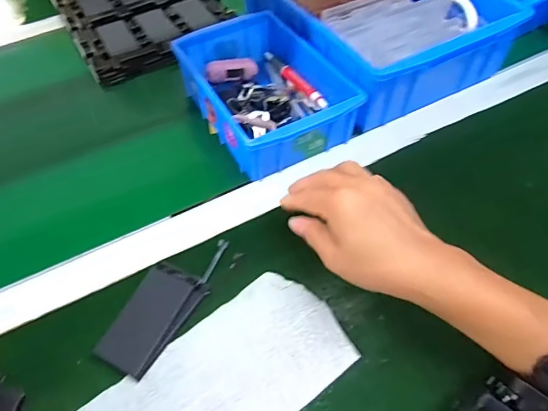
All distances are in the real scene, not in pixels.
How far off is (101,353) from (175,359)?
0.189ft

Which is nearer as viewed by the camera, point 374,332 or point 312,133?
point 374,332

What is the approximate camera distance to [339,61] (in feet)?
1.488

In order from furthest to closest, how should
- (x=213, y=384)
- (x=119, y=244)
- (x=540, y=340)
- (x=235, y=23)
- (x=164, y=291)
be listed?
(x=235, y=23) → (x=119, y=244) → (x=164, y=291) → (x=213, y=384) → (x=540, y=340)

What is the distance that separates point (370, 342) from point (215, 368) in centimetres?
12.1

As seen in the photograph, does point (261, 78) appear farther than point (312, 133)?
Yes

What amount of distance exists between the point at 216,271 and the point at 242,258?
2.5 centimetres

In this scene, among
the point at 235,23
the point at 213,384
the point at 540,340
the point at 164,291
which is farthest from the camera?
the point at 235,23

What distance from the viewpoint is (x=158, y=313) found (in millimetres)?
347

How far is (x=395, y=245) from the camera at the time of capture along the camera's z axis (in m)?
0.298

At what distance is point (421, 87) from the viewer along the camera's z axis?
46.9 centimetres

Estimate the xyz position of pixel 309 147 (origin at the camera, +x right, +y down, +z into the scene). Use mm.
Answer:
(36, -59, 446)

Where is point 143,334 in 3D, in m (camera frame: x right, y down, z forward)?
(-0.104, 0.103, 0.336)

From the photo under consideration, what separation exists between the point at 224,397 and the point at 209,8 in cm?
52.4

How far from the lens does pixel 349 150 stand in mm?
580

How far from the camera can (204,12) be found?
61.3 centimetres

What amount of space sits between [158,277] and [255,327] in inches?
3.68

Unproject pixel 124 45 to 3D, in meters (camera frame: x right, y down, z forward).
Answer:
(-0.203, -0.218, 0.573)

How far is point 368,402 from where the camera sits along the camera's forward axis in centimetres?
31.2

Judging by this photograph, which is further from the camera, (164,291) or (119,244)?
(119,244)

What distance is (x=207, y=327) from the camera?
34.5 cm

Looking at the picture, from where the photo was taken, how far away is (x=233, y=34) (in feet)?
1.683

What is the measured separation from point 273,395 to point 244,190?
7.77 inches
